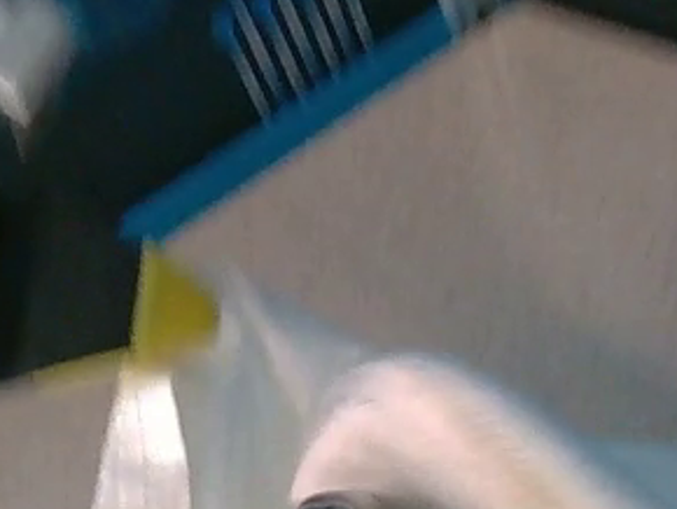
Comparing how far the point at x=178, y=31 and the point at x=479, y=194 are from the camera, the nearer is the point at x=479, y=194.
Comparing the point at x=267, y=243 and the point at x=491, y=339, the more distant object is the point at x=267, y=243.
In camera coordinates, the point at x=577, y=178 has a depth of 579 millimeters.
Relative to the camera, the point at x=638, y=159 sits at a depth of 572 millimeters.
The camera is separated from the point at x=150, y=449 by 287 millimeters.
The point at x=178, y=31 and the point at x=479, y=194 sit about 274 millimeters from each other.
